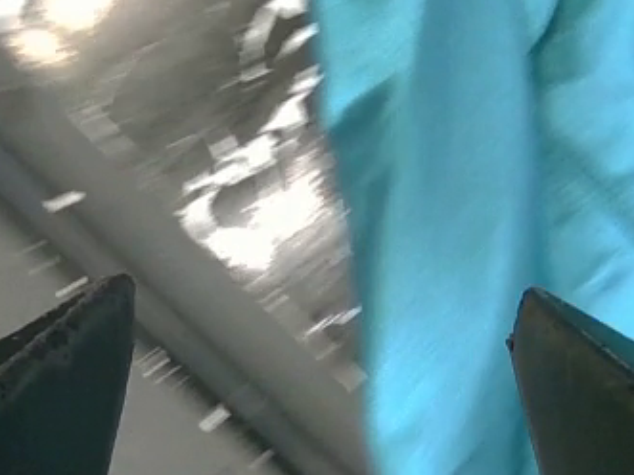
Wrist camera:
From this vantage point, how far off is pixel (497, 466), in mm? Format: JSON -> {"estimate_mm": 197}
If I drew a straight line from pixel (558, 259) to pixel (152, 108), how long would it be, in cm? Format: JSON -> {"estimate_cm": 12.5}
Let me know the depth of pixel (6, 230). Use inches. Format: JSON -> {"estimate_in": 9.2}
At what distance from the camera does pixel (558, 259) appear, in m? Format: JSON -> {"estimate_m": 0.218}
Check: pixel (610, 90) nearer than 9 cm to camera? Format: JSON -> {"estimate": false}
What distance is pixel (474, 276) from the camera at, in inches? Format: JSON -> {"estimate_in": 7.3}
